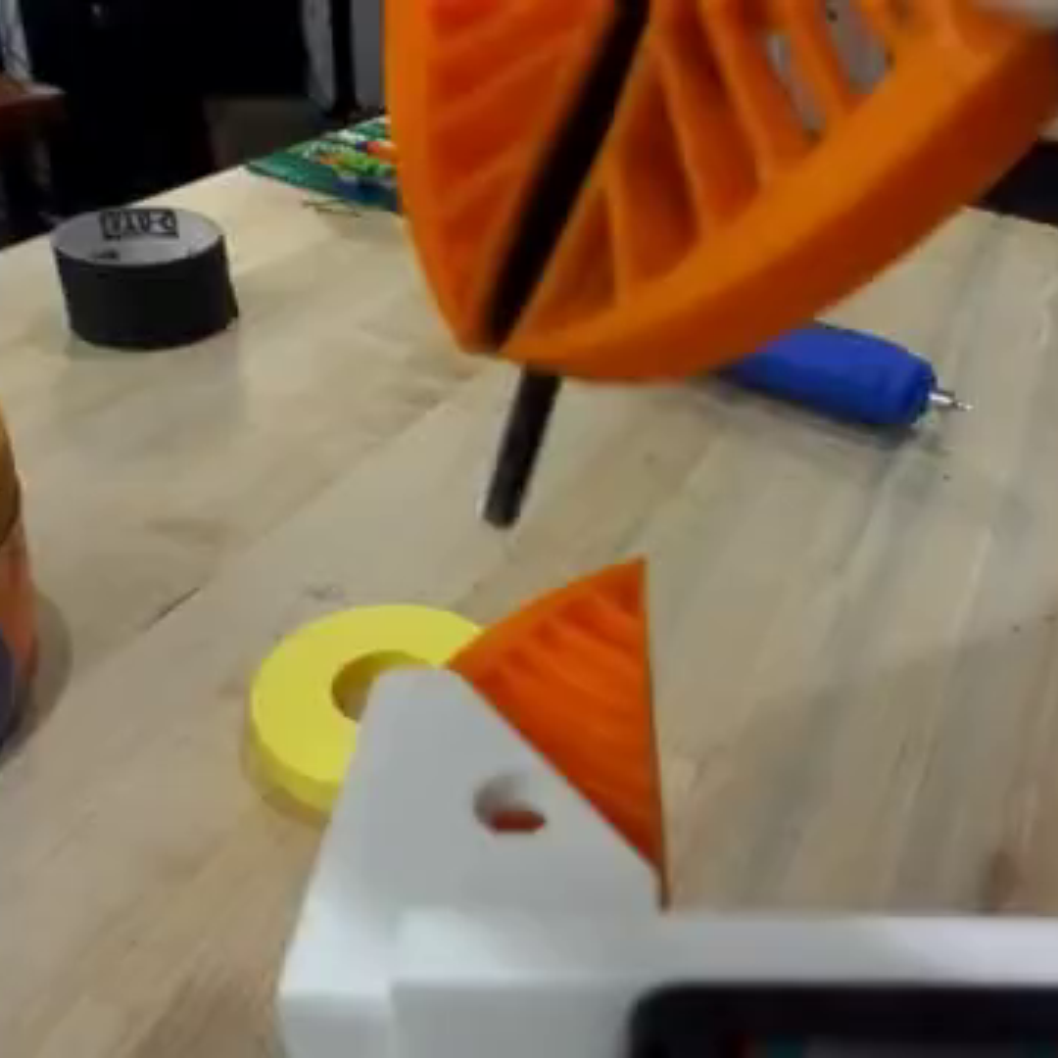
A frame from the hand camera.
Quick check: the black tape roll at pixel 142,260 wider than 0.064 m? Return a boolean.
Answer:
True
Tell me the distance from the viewpoint to the black tape roll at pixel 142,260.
Answer:
0.558 m.
Which has the larger depth value, the screwdriver at pixel 841,371 or the yellow disc at pixel 362,642?
Answer:
The screwdriver.
